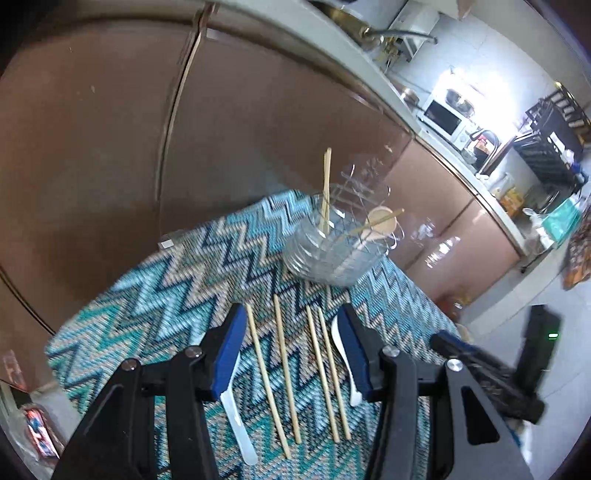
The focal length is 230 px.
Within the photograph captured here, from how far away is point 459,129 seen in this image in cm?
109.2

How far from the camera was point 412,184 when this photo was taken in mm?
1054

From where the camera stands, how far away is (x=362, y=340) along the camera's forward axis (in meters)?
0.090

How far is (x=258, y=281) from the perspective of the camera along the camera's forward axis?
0.308 m

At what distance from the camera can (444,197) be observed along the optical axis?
3.160ft

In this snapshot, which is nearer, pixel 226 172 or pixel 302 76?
pixel 302 76

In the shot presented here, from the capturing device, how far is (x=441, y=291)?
1.112 metres

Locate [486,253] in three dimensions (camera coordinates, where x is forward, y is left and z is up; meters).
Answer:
(0.884, -1.040, -0.029)

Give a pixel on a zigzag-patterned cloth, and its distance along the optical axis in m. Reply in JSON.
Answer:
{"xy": [177, 295], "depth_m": 0.238}

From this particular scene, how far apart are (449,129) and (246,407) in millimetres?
1811

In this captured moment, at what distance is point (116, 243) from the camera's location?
241 millimetres

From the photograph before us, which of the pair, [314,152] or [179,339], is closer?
[179,339]

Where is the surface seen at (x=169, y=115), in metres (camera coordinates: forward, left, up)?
(0.178, 0.126, 0.137)

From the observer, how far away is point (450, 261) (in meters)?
1.038

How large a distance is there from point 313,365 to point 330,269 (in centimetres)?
14.1

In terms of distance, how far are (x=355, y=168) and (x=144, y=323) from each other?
2.402 ft

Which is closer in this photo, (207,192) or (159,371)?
(159,371)

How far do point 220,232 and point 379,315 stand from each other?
1.001 feet
